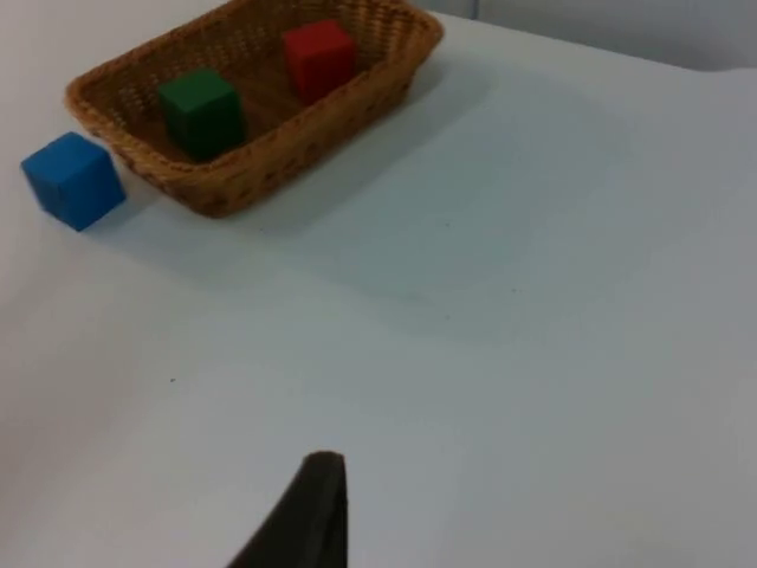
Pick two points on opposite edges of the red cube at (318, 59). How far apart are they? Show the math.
True size ≈ 6.1 cm
Edges: (290, 70), (355, 47)
Size in pixels = √((355 − 290)² + (70 − 47)²) = 69 px
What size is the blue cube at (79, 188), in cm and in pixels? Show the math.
True size ≈ 6.6 cm
Edges: (51, 144), (98, 217)
Size in pixels = √((98 − 51)² + (217 − 144)²) = 87 px
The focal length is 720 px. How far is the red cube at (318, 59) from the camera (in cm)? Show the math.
Depth = focal length × true size ÷ size in pixels = 720 × 6.1 ÷ 69 = 63.7 cm
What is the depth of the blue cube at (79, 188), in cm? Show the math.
Depth = focal length × true size ÷ size in pixels = 720 × 6.6 ÷ 87 = 54.6 cm
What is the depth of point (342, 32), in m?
0.638
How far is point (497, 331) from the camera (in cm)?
49.2
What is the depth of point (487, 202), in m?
0.577
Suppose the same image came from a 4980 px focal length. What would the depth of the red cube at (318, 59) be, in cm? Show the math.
Depth = focal length × true size ÷ size in pixels = 4980 × 6.1 ÷ 69 = 440.3 cm
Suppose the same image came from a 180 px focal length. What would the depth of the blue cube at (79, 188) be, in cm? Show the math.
Depth = focal length × true size ÷ size in pixels = 180 × 6.6 ÷ 87 = 13.7 cm
